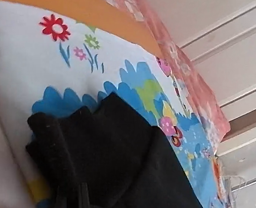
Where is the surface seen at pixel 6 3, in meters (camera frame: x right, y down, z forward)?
(-0.105, -0.098, 0.173)

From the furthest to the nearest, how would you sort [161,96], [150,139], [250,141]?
[250,141] > [161,96] > [150,139]

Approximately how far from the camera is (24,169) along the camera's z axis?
4.88 inches

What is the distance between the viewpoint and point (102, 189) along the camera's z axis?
0.15m

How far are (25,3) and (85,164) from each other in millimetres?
169

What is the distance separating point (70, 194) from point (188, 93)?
0.65 metres

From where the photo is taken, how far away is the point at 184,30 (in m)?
1.02

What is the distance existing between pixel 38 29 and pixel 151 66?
0.31 meters

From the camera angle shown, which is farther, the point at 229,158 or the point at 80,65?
the point at 229,158

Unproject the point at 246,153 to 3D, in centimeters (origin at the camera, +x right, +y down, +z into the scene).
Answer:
(58.4, 20.8, 96.8)

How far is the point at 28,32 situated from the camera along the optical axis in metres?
0.18

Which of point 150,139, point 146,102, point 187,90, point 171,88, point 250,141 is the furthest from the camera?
point 250,141

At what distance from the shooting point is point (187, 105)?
65.9 cm

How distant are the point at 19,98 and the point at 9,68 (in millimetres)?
26

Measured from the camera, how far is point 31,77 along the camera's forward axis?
0.534ft

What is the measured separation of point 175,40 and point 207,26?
0.580 feet

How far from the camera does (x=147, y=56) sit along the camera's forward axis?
47.5 centimetres

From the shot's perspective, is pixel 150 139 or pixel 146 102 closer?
pixel 150 139

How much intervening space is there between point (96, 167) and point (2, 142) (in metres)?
0.07

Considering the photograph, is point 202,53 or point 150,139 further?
point 202,53

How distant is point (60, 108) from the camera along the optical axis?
17.6 centimetres

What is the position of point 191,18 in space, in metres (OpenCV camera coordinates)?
(0.320, -0.407, 1.003)

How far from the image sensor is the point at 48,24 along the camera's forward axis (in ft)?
0.70
